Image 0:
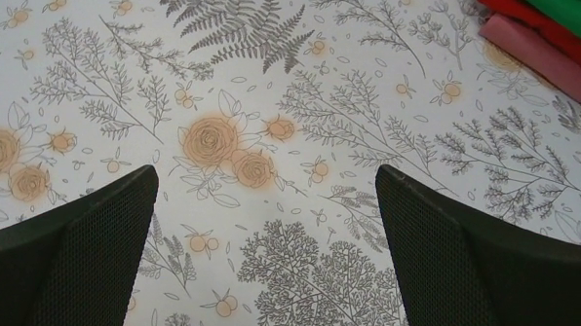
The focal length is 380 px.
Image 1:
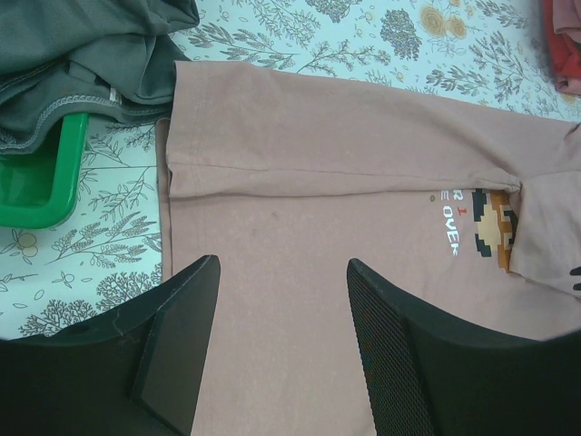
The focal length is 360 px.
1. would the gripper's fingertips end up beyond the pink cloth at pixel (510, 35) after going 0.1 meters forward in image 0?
no
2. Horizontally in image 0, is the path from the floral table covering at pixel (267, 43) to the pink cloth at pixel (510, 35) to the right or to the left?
right
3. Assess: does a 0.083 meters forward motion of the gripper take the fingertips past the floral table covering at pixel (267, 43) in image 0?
no
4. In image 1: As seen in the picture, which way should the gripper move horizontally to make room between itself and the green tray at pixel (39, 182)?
right
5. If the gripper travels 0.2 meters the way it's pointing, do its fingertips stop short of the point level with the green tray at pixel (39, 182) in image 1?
no
